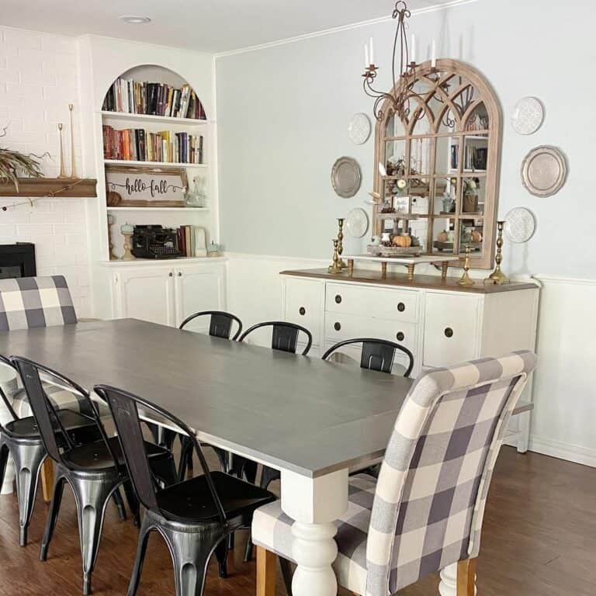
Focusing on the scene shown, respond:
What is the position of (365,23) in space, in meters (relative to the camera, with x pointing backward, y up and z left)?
(-4.75, 1.82, -0.45)

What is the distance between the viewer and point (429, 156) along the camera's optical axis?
4480 mm

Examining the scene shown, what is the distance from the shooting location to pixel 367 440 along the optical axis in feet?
6.70

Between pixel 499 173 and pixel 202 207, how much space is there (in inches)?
110

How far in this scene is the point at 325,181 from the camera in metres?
5.20

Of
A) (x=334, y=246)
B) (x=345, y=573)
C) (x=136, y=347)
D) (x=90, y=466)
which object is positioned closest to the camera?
(x=345, y=573)

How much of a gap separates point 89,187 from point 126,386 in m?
3.18

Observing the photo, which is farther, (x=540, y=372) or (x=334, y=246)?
(x=334, y=246)

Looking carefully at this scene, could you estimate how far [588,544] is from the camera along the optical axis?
301 centimetres

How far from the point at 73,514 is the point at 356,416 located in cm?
167

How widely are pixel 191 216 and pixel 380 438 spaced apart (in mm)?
4466

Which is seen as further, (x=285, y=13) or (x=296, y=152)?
(x=296, y=152)

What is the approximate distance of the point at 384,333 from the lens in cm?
420

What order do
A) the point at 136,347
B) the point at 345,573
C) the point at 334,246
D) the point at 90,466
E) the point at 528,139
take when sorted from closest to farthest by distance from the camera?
1. the point at 345,573
2. the point at 90,466
3. the point at 136,347
4. the point at 528,139
5. the point at 334,246

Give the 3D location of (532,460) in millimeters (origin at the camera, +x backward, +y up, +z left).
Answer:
(-4016, -914, -1319)

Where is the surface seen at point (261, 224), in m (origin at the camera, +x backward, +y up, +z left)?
(-5.76, 0.59, 0.29)

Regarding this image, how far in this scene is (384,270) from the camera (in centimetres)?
438

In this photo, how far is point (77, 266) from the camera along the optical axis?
5.59m

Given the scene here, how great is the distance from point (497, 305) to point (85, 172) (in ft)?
11.0

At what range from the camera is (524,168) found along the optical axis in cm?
404

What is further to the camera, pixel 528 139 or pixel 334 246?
pixel 334 246

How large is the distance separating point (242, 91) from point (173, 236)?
1.31 m

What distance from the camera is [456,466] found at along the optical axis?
2000mm
